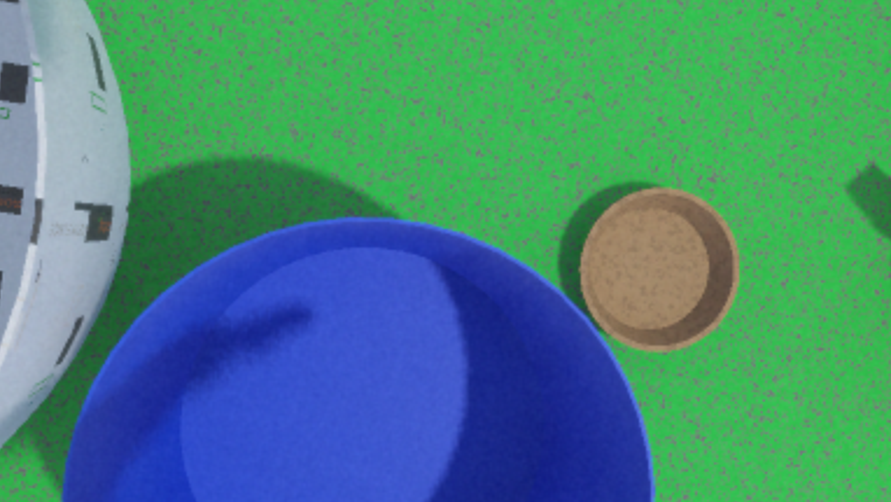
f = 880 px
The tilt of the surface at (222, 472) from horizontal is 0 deg.
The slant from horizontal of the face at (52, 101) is 89 deg.
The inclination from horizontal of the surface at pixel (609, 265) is 0 deg.
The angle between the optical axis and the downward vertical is 6 deg.
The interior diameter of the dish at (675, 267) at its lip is 2 inches.
